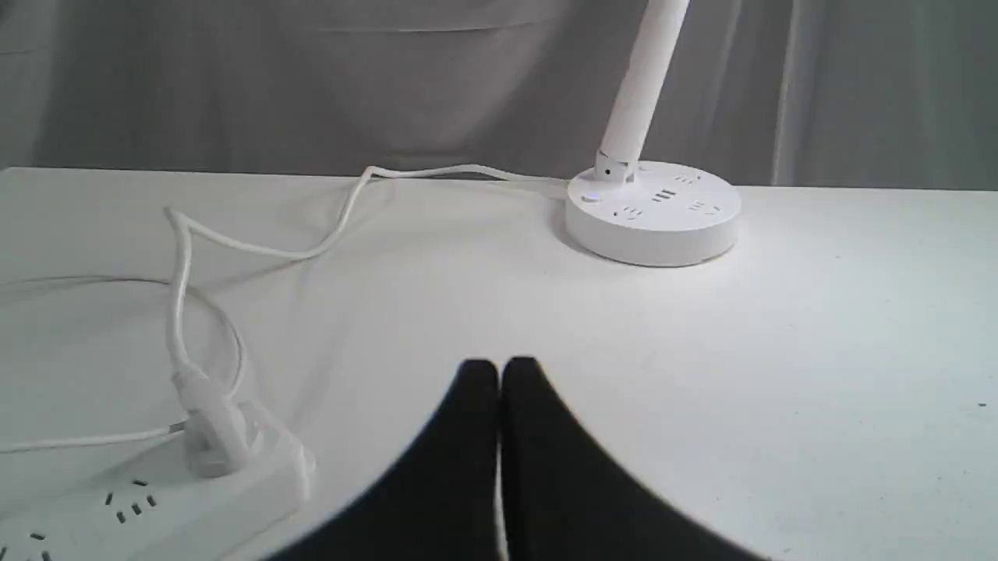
Fingertips to the white plug at (x=211, y=429), what's the distance, in centimeters? Reply in plain English.
The white plug at (x=211, y=429) is 25.3 cm away.
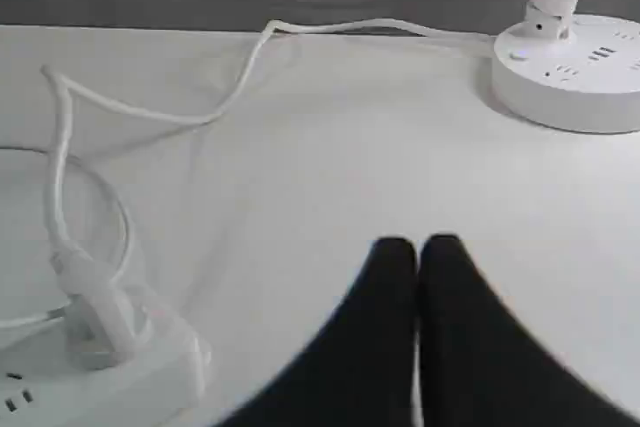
Fingertips to the white power strip at (x=31, y=394), what's the distance, in centimeters? Reply in plain English.
The white power strip at (x=31, y=394) is 25.4 cm away.
